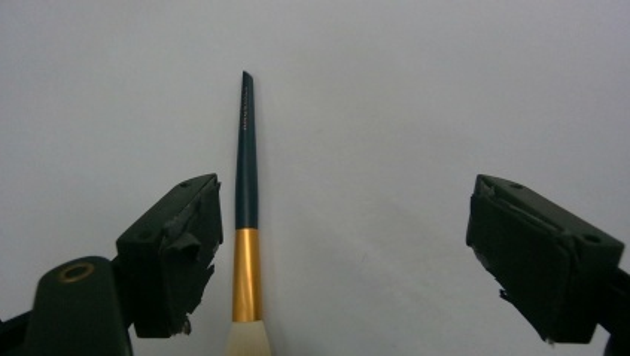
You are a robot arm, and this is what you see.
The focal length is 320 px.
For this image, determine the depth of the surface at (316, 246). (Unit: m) about 0.181 metres
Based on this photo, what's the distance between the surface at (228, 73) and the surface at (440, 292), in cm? about 18.7 centimetres
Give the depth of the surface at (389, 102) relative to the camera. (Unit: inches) about 8.2 inches
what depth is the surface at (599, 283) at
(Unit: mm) about 63 millimetres
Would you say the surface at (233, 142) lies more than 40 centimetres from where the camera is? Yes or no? no
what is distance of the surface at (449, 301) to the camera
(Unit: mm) about 170 millimetres
